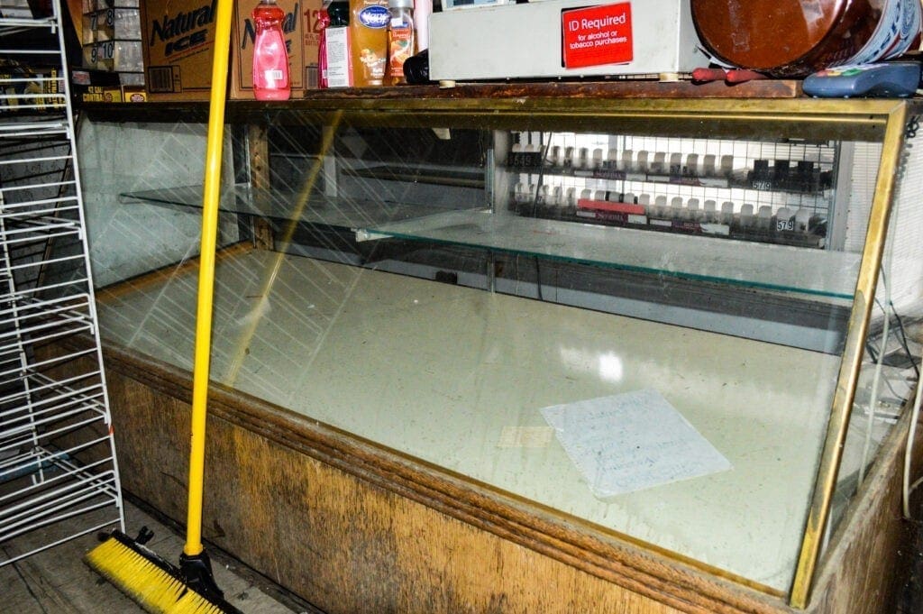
1. Let me know the depth of the handwritten note. I need it in m. Round it.
1.7m
2. Kindly provide the distance between the spot at (790, 104) and the handwritten note seen at (631, 442). I need it in m. Round it.
0.6m
3. Please report the distance between the lens and the spot at (550, 275). I need it in m. Round it.
2.5m
4. Of the two, the spot at (660, 483) and the spot at (406, 407), which is closest to the camera?
the spot at (660, 483)
5. Has the spot at (790, 104) got more than 1m of space between it and the camera? Return a boolean.
true
